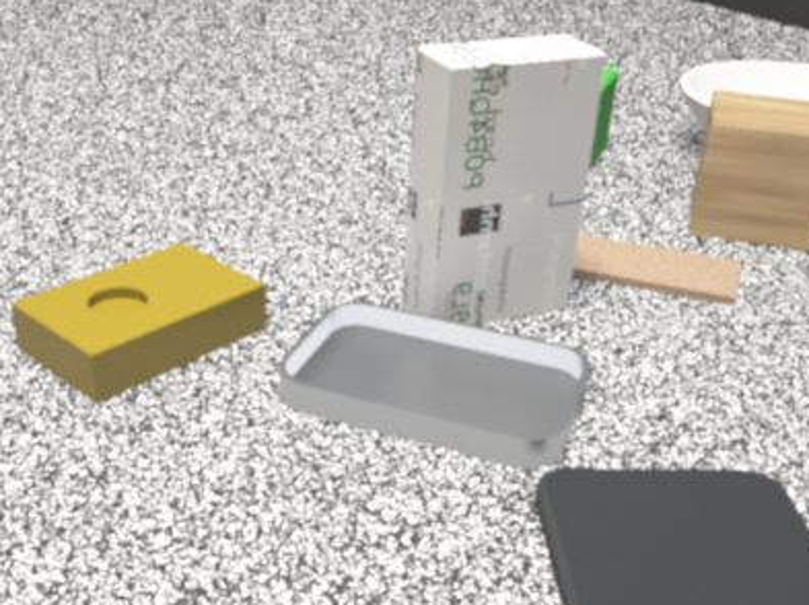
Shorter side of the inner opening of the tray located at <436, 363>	54 mm
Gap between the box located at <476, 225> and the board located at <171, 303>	52 mm
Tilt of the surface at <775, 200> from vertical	0°
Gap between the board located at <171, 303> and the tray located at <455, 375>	21 mm
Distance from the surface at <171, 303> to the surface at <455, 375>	95 mm
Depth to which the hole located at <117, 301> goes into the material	4 mm
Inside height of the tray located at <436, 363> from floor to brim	8 mm
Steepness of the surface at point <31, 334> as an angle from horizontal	90°
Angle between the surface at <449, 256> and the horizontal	90°
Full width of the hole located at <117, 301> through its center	20 mm
